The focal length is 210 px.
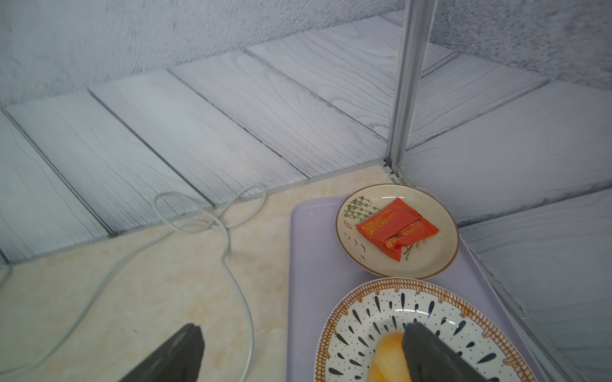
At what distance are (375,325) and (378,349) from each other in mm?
37

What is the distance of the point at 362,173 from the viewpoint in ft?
1.55

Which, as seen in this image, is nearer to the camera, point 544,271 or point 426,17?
point 544,271

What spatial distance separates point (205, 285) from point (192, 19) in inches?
14.85

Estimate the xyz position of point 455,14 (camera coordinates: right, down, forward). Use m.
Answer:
(0.219, -0.249, 0.307)

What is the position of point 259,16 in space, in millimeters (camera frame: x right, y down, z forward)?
(-66, -266, 332)

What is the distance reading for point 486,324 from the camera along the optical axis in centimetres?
22.6

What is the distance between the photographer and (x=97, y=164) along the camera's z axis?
1.253ft

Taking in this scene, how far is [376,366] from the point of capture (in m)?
0.21

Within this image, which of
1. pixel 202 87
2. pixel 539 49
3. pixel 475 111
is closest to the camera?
pixel 539 49

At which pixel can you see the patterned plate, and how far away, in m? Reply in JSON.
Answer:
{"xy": [431, 298], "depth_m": 0.255}

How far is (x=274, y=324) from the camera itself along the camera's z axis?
0.955 ft

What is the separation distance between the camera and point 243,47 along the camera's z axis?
1.156 ft

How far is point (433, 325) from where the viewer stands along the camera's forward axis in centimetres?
25.0

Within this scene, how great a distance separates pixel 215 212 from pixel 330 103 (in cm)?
31.1

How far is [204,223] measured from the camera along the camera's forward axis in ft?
1.41

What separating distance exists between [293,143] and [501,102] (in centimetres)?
31.9

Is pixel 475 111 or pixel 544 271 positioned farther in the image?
pixel 475 111
